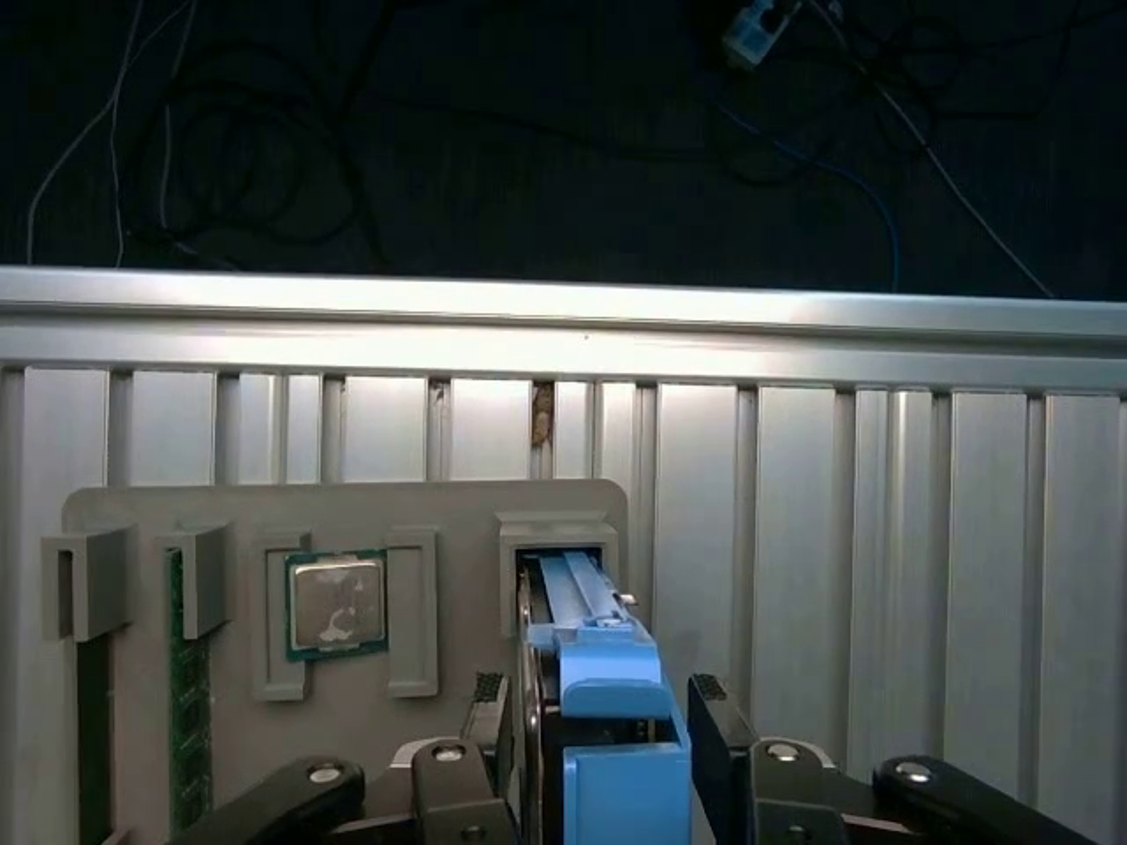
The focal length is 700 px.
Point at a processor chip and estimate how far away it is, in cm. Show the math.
Position in the image: (335, 590)
Endpoints: (333, 552), (337, 654)
Size in the image = sqrt((337 - 333)^2 + (654 - 552)^2) = 102 px
True size ≈ 3.7 cm
Distance from the camera = focal length * true size / size in the image = 700 * 3.7 / 102 = 25.4 cm
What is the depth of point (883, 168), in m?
1.107
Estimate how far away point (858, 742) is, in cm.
27.4
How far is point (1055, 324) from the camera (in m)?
0.277
